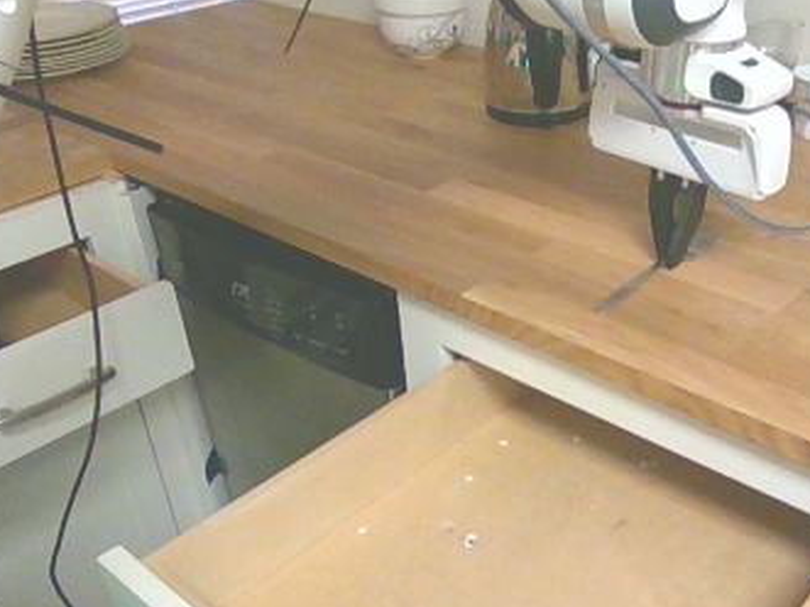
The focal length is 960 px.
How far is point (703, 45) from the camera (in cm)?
77.5
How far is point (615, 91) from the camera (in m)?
0.872
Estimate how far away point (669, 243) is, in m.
0.909
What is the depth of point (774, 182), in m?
0.800
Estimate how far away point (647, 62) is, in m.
0.807
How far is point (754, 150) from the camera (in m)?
0.786
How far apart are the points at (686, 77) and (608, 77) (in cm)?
10.8
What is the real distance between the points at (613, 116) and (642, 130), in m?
0.036
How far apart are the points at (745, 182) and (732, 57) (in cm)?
10.2
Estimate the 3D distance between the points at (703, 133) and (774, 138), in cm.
6.6
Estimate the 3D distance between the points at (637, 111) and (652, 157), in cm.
4.4
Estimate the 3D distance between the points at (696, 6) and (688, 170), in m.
0.170
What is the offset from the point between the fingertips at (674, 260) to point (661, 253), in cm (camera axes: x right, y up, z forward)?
-1.3, 0.6, -0.8
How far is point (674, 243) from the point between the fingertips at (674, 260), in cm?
2.7
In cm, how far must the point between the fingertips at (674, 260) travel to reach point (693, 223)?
4.6
